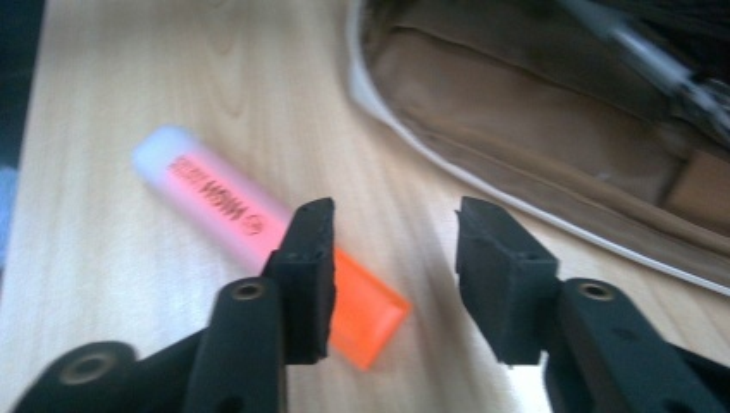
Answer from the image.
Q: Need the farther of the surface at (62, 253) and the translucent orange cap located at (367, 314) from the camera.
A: the surface at (62, 253)
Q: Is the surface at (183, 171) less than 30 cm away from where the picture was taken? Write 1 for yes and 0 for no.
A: 1
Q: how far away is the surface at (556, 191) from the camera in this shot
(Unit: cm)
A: 13.0 cm
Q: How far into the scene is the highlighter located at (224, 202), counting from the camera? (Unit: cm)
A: 13.1 cm
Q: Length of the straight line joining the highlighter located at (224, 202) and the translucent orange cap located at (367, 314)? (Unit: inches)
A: 2.5 in
